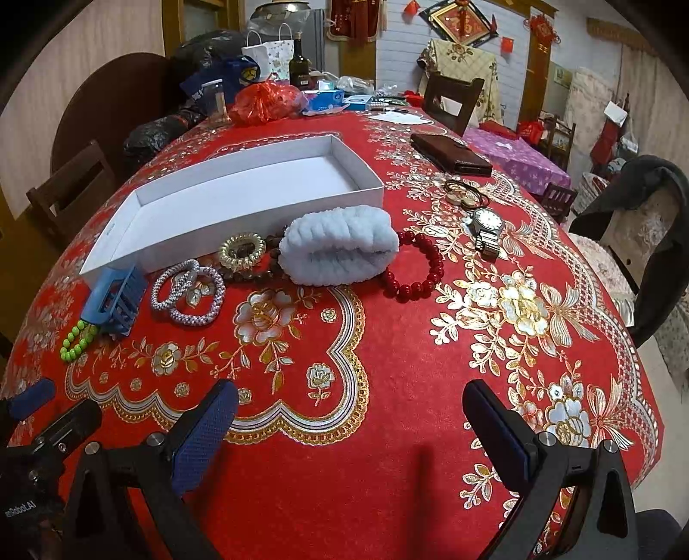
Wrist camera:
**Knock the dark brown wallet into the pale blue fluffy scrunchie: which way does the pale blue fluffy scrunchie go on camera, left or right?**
left

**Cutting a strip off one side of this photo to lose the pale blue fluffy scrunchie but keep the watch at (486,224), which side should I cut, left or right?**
left

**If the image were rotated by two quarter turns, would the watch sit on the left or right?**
left

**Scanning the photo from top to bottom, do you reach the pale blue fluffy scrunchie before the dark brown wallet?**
no

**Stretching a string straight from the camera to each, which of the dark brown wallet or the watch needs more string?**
the dark brown wallet

